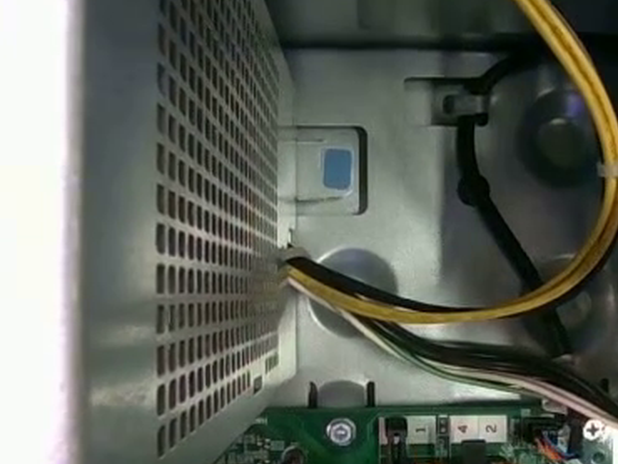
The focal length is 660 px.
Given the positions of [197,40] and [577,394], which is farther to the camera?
[577,394]

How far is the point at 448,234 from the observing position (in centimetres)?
20.0

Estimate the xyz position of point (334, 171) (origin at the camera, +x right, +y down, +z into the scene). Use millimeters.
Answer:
(8, -18, 205)

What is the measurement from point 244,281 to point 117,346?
0.06 meters

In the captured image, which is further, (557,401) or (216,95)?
(557,401)

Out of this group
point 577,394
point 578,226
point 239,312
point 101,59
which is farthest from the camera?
point 578,226

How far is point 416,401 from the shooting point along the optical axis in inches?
7.62

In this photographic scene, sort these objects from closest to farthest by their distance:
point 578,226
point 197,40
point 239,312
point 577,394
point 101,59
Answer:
1. point 101,59
2. point 197,40
3. point 239,312
4. point 577,394
5. point 578,226

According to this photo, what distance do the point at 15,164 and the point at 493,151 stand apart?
6.71 inches

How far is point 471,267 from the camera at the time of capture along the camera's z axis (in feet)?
0.65

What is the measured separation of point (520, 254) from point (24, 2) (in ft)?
0.55

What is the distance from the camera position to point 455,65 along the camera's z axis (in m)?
0.20

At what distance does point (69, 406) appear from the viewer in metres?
0.05

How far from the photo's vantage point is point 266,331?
0.15 metres

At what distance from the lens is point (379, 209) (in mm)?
203

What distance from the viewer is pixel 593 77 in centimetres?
12.0

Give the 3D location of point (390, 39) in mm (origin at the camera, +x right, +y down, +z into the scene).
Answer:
(24, -57, 200)

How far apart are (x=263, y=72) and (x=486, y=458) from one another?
0.12 meters

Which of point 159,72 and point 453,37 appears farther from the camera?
point 453,37

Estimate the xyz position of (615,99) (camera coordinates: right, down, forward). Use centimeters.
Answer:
(9.3, -4.1, 19.5)

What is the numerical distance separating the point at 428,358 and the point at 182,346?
0.372 feet

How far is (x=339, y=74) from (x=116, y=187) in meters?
0.16

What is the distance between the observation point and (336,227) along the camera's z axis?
0.20 m
